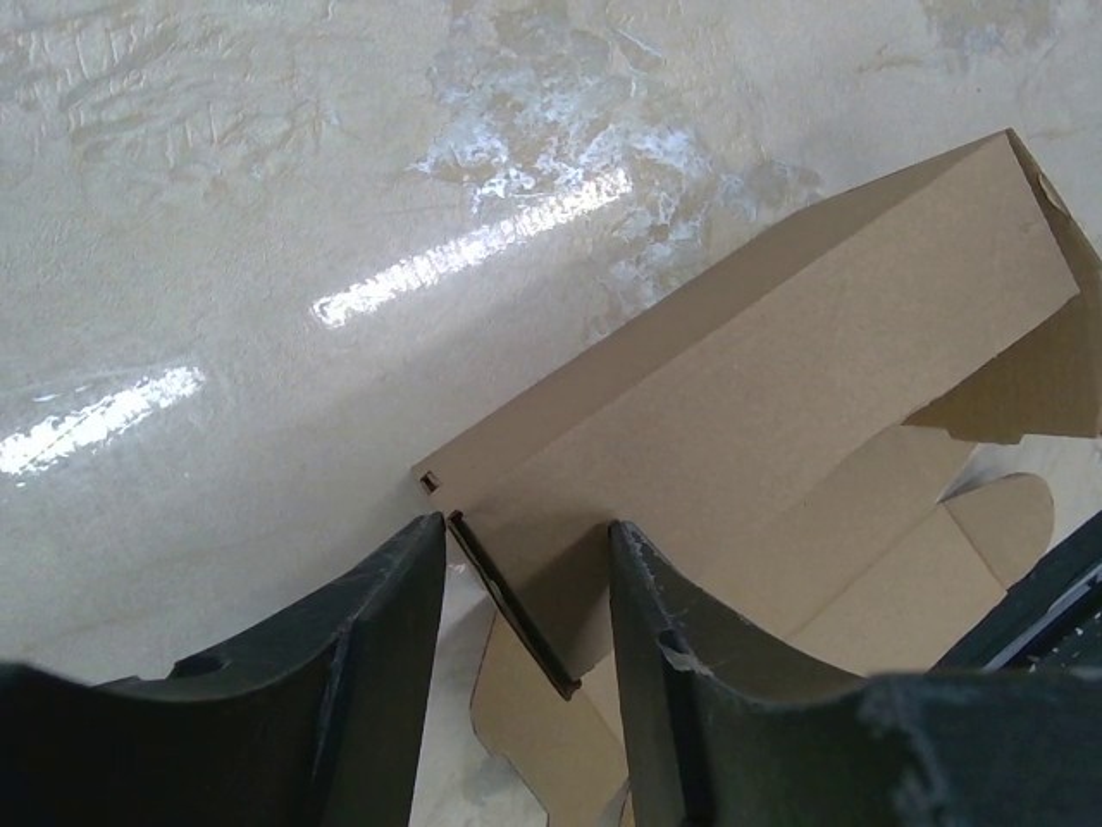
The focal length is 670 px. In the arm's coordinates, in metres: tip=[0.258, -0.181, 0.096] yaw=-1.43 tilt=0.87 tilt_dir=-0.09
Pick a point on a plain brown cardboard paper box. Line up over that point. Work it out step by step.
Plain brown cardboard paper box: at (927, 297)
Spot straight below the gripper: (525, 529)
Error right in the image: about 0.103 m
Error up in the image: about 0.056 m
Image right, in the arm's axes = (cos(yaw), sin(yaw)) = (cos(-1.43), sin(-1.43)) = (0.140, -0.990)
Image up, in the arm's axes = (-sin(yaw), cos(yaw)) = (0.990, 0.140)
Move = error right * image right + error up * image up = 0.103 * (0.140, -0.990) + 0.056 * (0.990, 0.140) = (0.070, -0.094) m
New position = tip + move = (0.258, -0.181) + (0.070, -0.094) = (0.328, -0.275) m
Distance to move = sqrt(0.070^2 + (-0.094)^2) = 0.117 m
Lined up before moving (within 0.02 m)? 0.117 >= 0.02, so no
